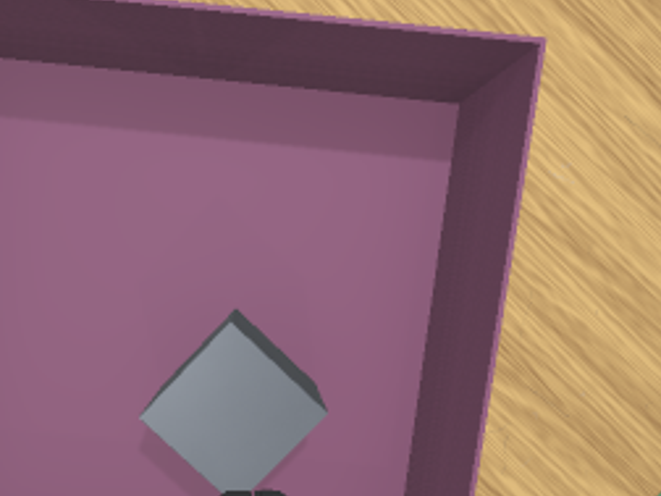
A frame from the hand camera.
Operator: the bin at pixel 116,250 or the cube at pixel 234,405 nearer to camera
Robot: The cube
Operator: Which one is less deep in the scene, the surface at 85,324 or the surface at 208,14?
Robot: The surface at 208,14
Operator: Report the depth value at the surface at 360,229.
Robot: 284 millimetres
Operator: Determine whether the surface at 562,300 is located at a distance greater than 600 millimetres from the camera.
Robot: No
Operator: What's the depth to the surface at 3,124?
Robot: 261 millimetres
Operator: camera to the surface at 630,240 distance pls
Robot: 305 millimetres
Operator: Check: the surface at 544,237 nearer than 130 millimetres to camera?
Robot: No
